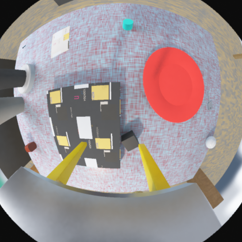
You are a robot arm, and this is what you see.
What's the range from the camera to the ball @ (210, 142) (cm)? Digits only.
17

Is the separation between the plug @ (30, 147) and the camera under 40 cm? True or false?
True.

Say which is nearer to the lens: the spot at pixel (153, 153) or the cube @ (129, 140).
cube @ (129, 140)

